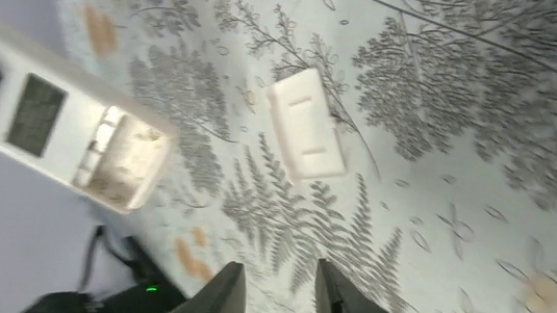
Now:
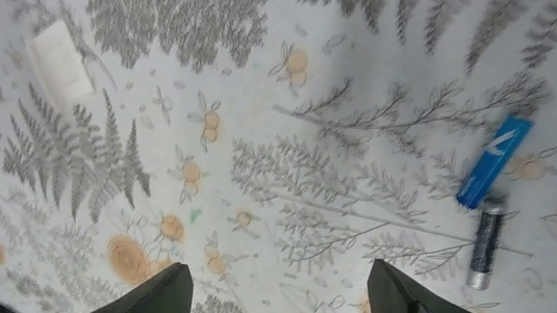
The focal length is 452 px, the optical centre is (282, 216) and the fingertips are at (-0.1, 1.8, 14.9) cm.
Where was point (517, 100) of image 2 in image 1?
out of view
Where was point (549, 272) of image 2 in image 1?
out of view
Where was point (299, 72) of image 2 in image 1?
out of view
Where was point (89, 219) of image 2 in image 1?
[310, 305]
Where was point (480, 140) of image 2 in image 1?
out of view
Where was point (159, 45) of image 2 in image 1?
[474, 142]
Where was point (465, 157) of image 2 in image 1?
out of view
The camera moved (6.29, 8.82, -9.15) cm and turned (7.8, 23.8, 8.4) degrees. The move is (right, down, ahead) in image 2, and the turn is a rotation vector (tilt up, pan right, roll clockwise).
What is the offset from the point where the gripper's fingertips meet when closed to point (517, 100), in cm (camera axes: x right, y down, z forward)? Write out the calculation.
Same point in image 1: out of view, so can't triangulate
Estimated depth ~ 17.9 cm
Right of the camera = (x - centre x) * depth / focal length = (517 - 282) * 17.9 / 452 = 9.3 cm
Down from the camera = (y - centre y) * depth / focal length = (100 - 216) * 17.9 / 452 = -4.6 cm
Offset = (right, down, depth) - fingertips = (9.3, -4.6, 17.9) - (-0.1, 1.8, 14.9) = (9.4, -6.4, 3.0) cm
If I closed now, would that point be between the fingertips? no
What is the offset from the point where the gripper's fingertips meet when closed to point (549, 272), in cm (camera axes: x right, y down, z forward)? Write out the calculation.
Same point in image 1: out of view, so can't triangulate
Estimated depth ~ 19.5 cm
Right of the camera = (x - centre x) * depth / focal length = (549 - 282) * 19.5 / 452 = 11.5 cm
Down from the camera = (y - centre y) * depth / focal length = (272 - 216) * 19.5 / 452 = 2.4 cm
Offset = (right, down, depth) - fingertips = (11.5, 2.4, 19.5) - (-0.1, 1.8, 14.9) = (11.6, 0.6, 4.6) cm
If I closed now, would that point be between the fingertips? no
